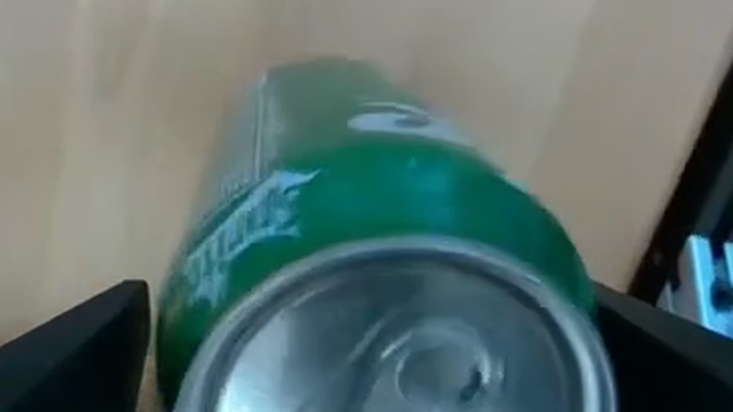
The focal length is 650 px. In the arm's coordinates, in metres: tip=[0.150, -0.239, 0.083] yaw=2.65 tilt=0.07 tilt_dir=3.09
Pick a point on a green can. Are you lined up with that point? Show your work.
Green can: pixel (334, 236)
Going straight down, the gripper lands at: (349, 307)
Gap right in the image ≈ -0.007 m
Gap up in the image ≈ 0.026 m
Image right, in the arm's axes = (cos(yaw), sin(yaw)) = (cos(2.65), sin(2.65)) = (-0.882, 0.472)
Image up, in the arm's axes = (-sin(yaw), cos(yaw)) = (-0.472, -0.882)
Move = gap right * image right + gap up * image up = -0.007 * (-0.882, 0.472) + 0.026 * (-0.472, -0.882) = (-0.006, -0.026) m
Target = tip + move = (0.150, -0.239) + (-0.006, -0.026) = (0.144, -0.265) m
Length of the move = sqrt((-0.006)^2 + (-0.026)^2) = 0.027 m
Lined up (within 0.02 m)? 0.027 >= 0.02, so no
